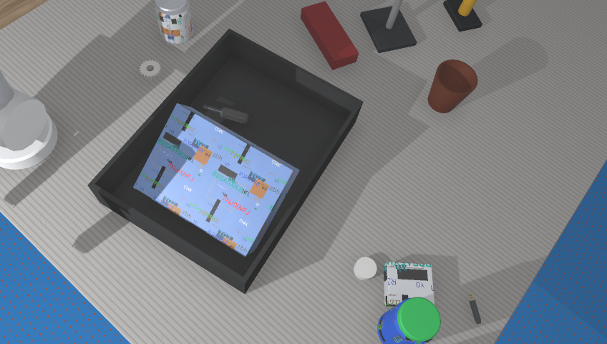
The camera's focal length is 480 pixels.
**The block near (329, 35) is it farther from camera than the box near (407, 282)? (Y/N)**
Y

**In terms of distance from the camera, does the screwdriver near (230, 114) exceed the spot at (479, 11)? (Y/N)**
N

**Camera distance of the spot at (248, 153) in centimetres? Reply in plain English.**
77.2 centimetres or so.

**Let me know the depth of the spot at (326, 90). Report lengths in centimetres. Reply in plain English.**
Its depth is about 92.5 centimetres.

